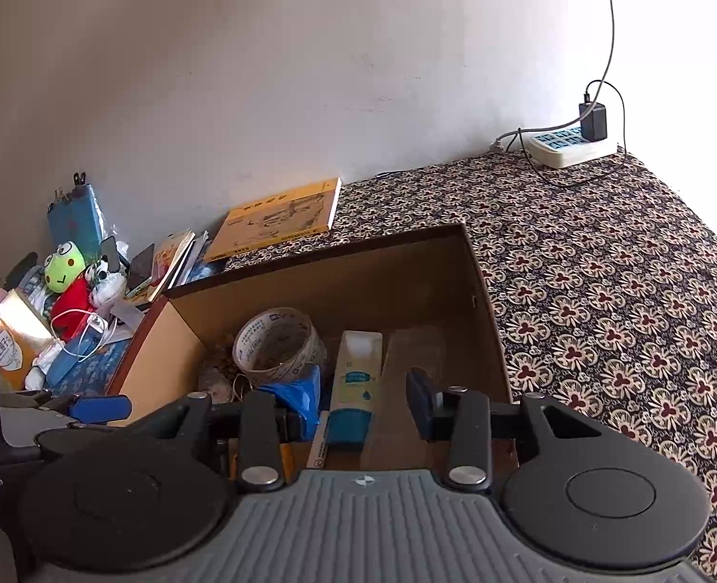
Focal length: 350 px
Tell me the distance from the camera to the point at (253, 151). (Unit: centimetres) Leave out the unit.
65.3
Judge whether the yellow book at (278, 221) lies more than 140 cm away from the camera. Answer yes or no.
no
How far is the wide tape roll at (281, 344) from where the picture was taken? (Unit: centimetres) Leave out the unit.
37.4
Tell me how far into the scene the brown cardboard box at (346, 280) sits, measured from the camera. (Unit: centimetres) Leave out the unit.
33.1
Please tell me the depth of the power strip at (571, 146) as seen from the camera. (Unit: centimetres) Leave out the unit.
48.9
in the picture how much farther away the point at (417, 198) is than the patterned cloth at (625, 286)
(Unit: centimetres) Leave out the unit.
25.7
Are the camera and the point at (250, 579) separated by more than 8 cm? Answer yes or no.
no
